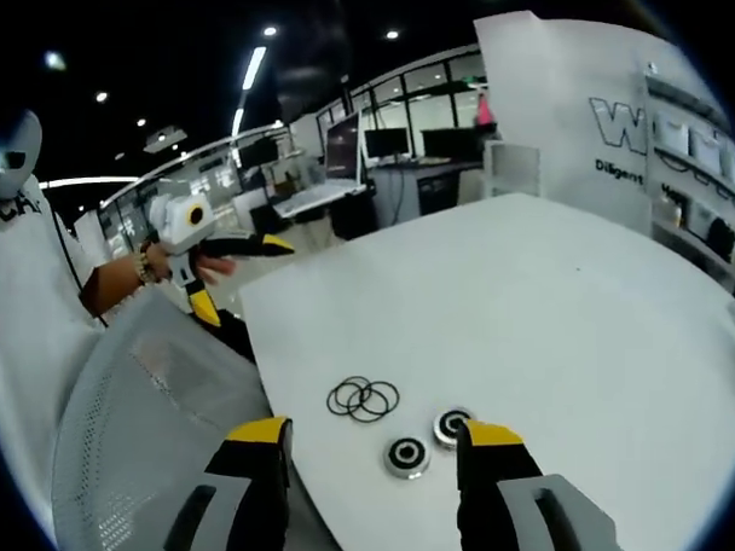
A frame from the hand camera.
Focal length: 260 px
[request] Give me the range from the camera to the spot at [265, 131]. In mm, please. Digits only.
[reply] 4351
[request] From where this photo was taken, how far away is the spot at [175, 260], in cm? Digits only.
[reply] 25.3
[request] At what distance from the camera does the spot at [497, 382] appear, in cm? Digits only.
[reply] 24.3
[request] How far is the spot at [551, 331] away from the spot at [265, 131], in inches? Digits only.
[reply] 220.8
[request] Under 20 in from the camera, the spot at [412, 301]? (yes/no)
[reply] yes
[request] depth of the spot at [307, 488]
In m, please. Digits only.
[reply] 0.171
